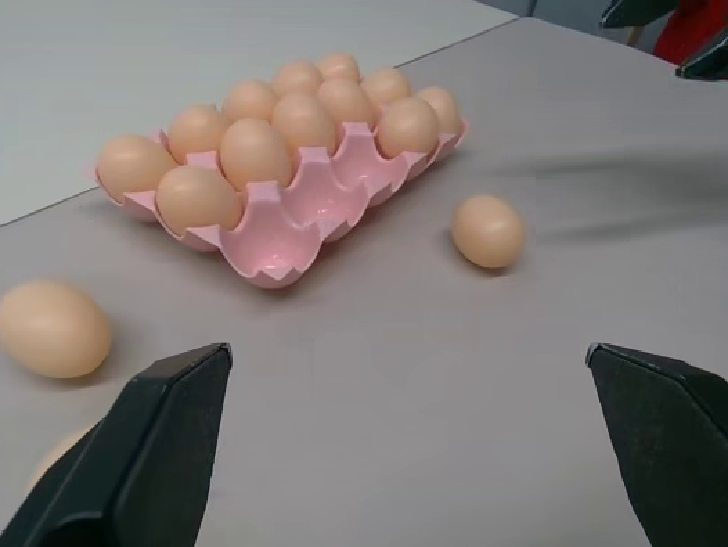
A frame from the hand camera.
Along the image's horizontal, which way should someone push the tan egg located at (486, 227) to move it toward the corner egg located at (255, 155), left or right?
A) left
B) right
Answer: A) left
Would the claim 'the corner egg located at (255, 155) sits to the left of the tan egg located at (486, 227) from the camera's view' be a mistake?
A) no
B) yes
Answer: A) no
